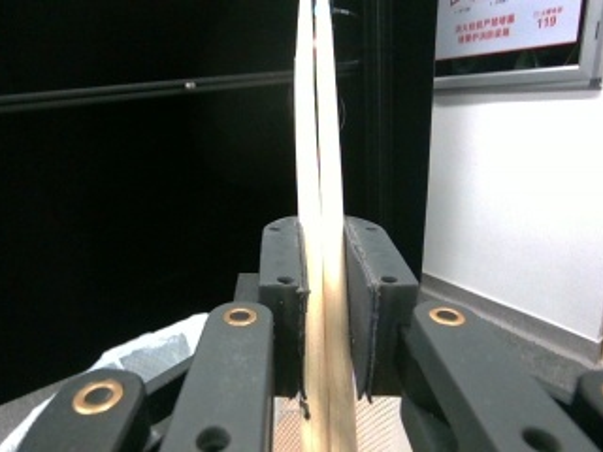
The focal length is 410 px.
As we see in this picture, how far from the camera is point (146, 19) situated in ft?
3.69

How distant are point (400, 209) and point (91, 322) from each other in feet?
3.91

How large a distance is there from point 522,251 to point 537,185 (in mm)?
267

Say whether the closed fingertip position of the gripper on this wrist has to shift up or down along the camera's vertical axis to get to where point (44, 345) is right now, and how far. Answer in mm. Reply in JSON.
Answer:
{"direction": "down", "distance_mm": 356}

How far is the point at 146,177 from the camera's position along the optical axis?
4.080 ft

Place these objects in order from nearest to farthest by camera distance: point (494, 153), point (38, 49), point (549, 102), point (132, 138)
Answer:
point (38, 49)
point (132, 138)
point (549, 102)
point (494, 153)

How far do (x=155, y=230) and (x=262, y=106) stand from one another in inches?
21.99

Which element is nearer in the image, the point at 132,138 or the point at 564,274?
the point at 132,138

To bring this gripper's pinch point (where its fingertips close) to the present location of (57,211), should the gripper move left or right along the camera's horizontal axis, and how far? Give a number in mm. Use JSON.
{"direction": "left", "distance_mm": 692}

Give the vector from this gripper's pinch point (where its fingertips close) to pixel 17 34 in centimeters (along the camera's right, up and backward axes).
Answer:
(-69.3, 47.4, -84.5)

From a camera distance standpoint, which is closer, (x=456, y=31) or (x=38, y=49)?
(x=38, y=49)

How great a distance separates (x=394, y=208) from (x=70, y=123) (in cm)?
117.7

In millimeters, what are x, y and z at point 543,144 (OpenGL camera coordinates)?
(820, 279, -1416)

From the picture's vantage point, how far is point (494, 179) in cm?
159.4

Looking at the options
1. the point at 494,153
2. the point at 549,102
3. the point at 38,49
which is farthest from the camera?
the point at 494,153

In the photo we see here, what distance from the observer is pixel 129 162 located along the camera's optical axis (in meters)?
1.20

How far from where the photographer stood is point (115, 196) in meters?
1.20

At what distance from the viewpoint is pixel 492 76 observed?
4.833 ft

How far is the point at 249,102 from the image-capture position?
1384 mm

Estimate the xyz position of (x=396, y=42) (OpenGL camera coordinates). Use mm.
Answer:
(332, 644, -1444)

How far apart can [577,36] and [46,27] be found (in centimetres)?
148.2

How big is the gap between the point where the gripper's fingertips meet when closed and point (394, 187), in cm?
157.2

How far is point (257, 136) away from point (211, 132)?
0.565ft

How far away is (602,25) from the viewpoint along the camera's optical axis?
1192mm

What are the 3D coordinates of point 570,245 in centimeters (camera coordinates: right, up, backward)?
(92.5, -6.8, -144.1)

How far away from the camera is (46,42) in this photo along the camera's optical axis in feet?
3.27

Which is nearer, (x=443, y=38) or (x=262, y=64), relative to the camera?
(x=262, y=64)
